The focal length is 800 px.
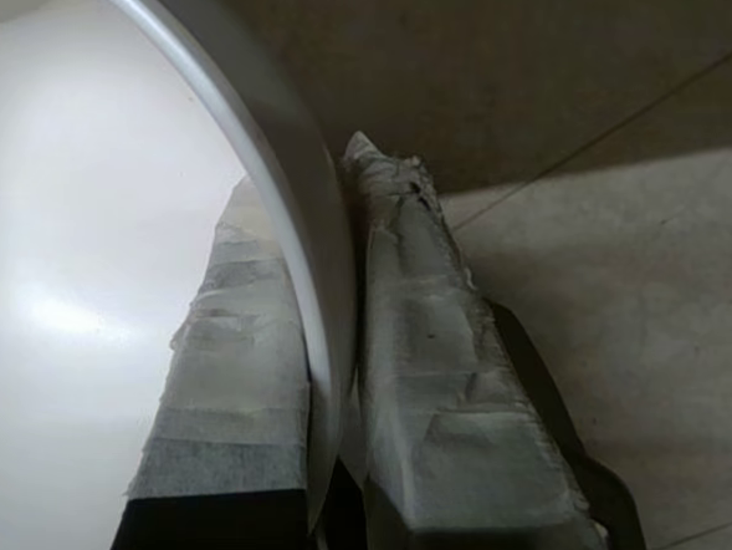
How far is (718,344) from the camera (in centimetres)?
67.4

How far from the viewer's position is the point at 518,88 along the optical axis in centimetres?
63.2

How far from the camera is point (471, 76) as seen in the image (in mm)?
636

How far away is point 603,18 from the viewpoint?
1.968 feet

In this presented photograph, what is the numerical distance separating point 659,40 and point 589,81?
0.176 ft

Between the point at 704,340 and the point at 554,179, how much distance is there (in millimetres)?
173

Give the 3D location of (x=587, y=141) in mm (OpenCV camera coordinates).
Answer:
(167, -103, 636)

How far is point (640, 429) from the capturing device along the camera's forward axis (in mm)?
719

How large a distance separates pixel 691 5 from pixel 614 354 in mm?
279

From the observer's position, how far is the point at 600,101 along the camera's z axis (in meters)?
0.623

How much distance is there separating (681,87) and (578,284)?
17.1cm

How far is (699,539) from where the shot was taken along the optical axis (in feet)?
2.446

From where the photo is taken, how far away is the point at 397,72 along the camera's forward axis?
0.648 m

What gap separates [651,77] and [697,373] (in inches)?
9.56

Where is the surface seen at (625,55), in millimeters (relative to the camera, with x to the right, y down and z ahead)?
(188, -161, 607)

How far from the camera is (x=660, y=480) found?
0.733 meters

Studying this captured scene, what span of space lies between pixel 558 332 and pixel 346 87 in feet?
0.887

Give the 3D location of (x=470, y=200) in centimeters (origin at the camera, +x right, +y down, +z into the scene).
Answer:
(8.4, -6.1, 67.5)
